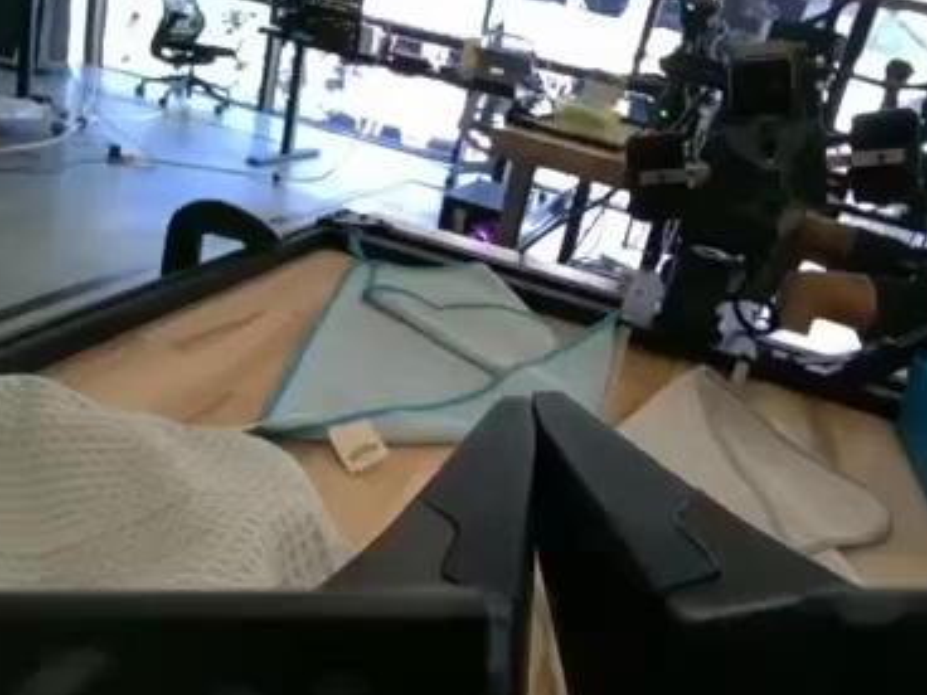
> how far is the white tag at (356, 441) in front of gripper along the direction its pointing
0.31m.
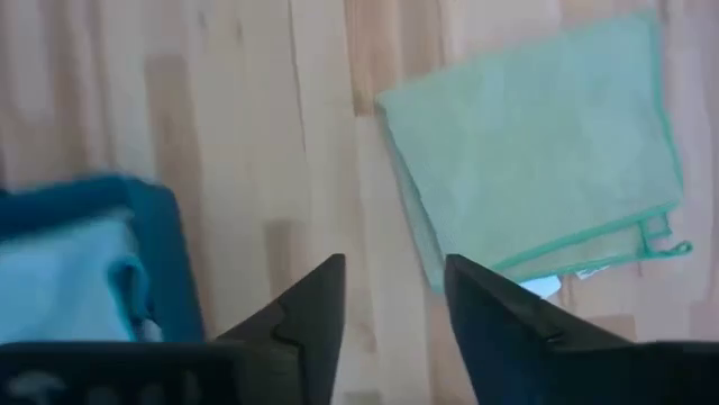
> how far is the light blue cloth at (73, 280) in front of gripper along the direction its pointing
0.15m.
